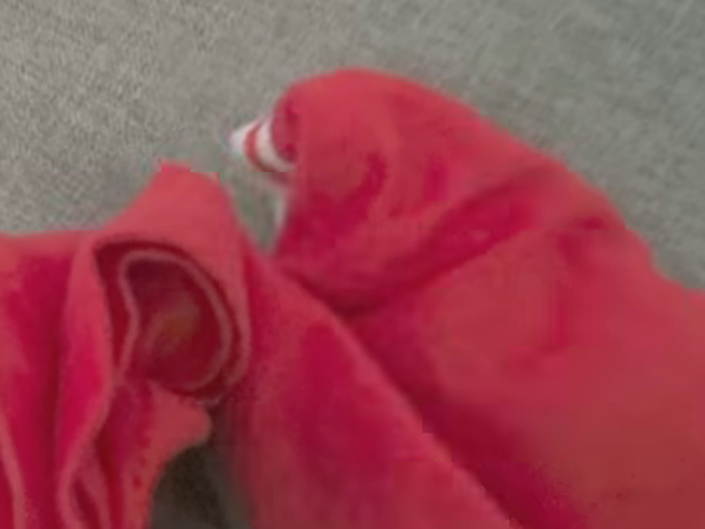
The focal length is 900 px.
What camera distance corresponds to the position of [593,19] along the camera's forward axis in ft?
0.46

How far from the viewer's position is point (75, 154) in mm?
133

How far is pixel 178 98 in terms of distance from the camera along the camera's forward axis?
0.444ft

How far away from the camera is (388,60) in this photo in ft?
0.45

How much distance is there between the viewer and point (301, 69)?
0.14m

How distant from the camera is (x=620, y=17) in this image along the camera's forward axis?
14.2cm

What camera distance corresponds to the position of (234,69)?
0.448 ft

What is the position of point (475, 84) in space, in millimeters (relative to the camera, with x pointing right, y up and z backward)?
(17, 26, -138)

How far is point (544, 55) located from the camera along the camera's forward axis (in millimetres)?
140

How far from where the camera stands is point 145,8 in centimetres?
13.8
